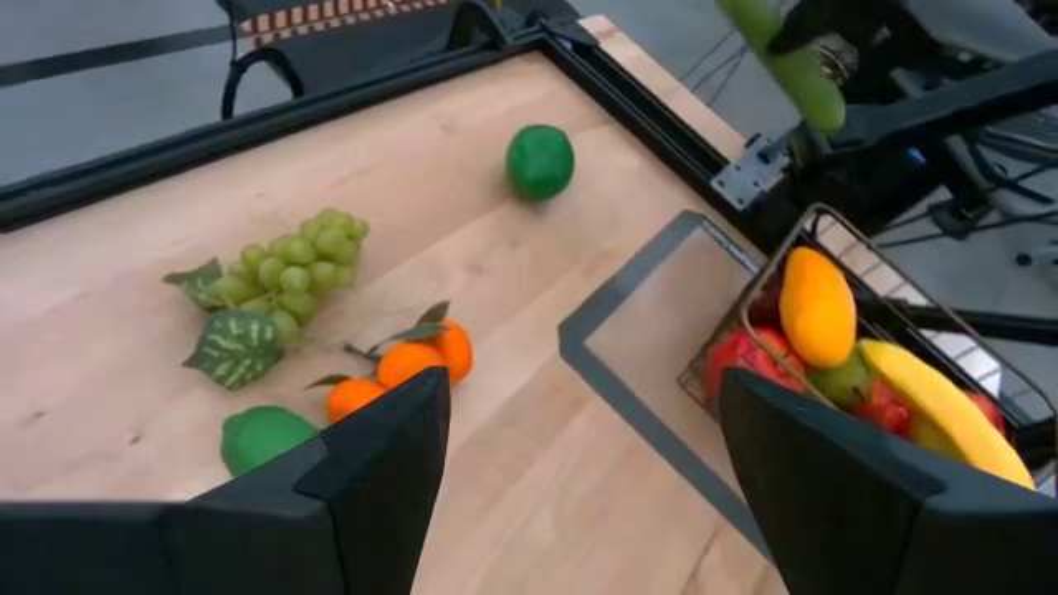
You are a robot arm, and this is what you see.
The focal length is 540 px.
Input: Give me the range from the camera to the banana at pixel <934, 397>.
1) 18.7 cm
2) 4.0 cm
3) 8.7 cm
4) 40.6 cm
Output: 4
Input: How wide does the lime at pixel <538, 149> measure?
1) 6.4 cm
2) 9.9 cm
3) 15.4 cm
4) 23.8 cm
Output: 1
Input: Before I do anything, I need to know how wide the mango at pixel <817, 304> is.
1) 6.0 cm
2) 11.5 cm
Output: 1
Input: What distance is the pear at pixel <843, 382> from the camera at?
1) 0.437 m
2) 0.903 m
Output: 1
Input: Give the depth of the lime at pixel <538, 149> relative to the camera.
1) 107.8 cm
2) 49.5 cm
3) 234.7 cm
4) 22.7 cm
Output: 2
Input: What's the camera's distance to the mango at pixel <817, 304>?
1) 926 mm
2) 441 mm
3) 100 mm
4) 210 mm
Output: 2
